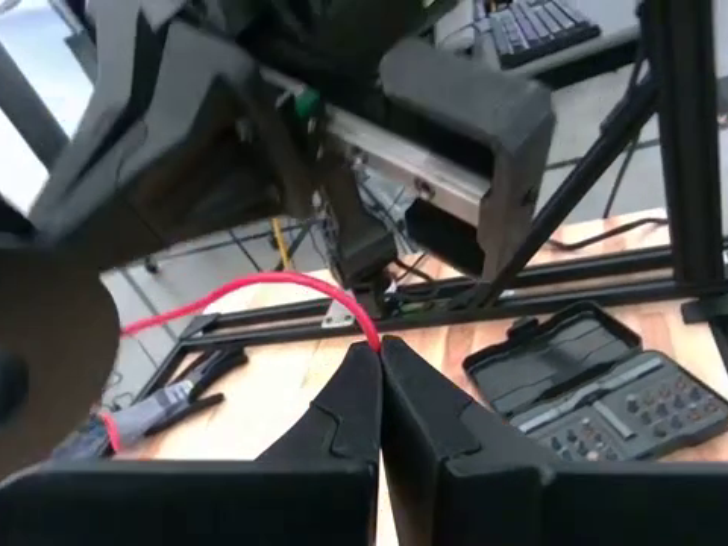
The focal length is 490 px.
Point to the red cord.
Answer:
(366, 322)

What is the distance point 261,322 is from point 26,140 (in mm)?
1546

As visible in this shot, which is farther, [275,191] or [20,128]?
[20,128]

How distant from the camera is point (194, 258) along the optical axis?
11.528ft

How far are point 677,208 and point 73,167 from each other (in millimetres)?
513

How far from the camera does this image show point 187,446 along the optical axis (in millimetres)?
634

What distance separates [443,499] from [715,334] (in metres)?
0.527

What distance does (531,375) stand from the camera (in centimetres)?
50.9

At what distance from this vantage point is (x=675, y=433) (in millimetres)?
399

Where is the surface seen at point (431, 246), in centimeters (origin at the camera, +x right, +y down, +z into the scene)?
(1.8, -0.7, 13.2)

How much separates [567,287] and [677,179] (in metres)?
0.172

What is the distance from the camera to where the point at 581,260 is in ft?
2.008

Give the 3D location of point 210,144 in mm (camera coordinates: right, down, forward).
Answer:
(-39, -33, 123)

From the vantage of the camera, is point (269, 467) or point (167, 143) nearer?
point (269, 467)

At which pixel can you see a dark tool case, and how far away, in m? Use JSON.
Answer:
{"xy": [599, 378], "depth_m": 0.463}

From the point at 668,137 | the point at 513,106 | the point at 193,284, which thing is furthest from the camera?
the point at 193,284

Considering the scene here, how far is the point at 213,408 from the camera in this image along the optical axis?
2.229 feet

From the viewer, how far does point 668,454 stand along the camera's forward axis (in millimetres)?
401

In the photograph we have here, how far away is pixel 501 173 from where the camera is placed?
93 mm
